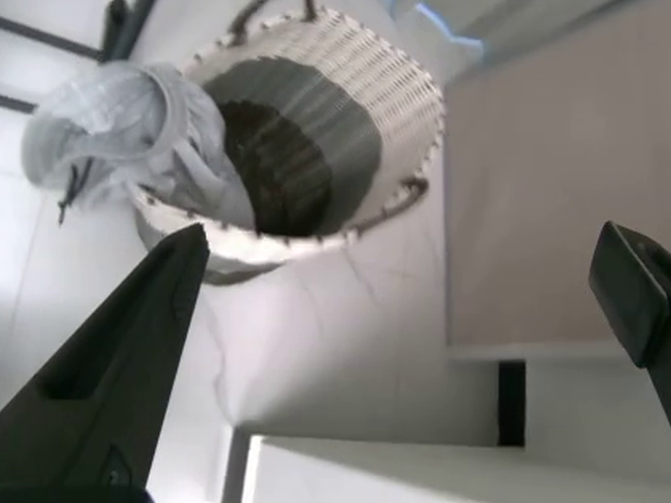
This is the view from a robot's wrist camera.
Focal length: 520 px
How far is point (x=285, y=90) from me, looking through this camera? (Unit: mm) Format: JSON
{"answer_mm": 1003}
From where the camera stands, is point (x=547, y=79) or point (x=7, y=130) closer? Format: JSON
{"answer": "point (x=7, y=130)"}
Tell me if point (x=587, y=35) is farther away than point (x=93, y=131). Format: JSON
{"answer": true}
Where along the depth axis is point (x=237, y=48), counting from the camera? (Unit: mm) Format: JSON
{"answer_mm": 800}
Tell me the distance between point (x=7, y=130) and point (x=285, y=90). (Unit: mm) Format: JSON
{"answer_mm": 490}
I need the actual distance from point (x=462, y=130) to point (x=237, y=48), not the on-screen one. (Unit: mm) Format: JSON
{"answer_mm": 872}
Guess how far point (x=462, y=130) is from the lens. (Unit: mm) Format: JSON
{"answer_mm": 1497}
